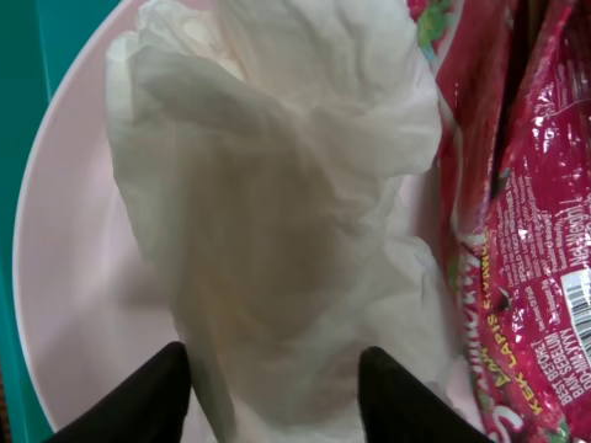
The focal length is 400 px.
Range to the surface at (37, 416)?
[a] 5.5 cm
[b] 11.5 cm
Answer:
b
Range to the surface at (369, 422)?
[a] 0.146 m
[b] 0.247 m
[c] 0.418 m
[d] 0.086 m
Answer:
d
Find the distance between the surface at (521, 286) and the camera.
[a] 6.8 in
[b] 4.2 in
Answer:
b
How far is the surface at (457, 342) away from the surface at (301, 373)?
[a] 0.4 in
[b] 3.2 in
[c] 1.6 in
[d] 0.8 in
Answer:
c
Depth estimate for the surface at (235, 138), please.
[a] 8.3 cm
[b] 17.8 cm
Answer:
a
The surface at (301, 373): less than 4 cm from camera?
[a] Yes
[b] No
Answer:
b
